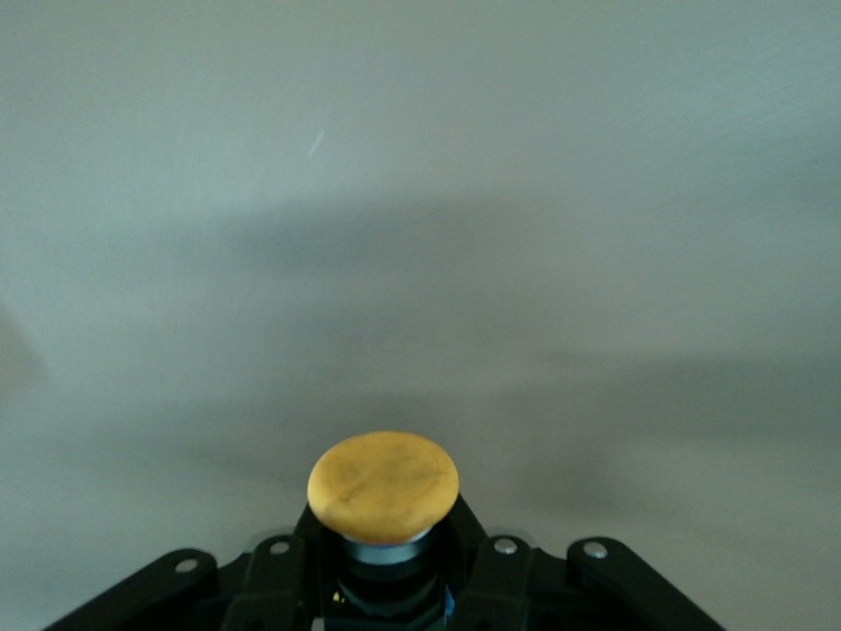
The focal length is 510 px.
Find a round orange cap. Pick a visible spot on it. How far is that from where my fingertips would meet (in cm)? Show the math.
Where the fingertips would meet: pixel (390, 502), depth ~ 16.4 cm
Round orange cap: pixel (385, 488), depth ~ 13.2 cm
Ahead = object depth - fingertip depth = 13.2 - 16.4 = -3.2 cm
Right of the fingertips ~ 0.1 cm
Down from the fingertips ~ -1.5 cm
Distance = sqrt(ahead**2 + right**2 + down**2) = sqrt((-3.2)**2 + 0.1**2 + (-1.5)**2) = 3.5 cm
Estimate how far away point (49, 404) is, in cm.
29.9
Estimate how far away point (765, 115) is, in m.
0.18
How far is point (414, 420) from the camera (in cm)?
24.7
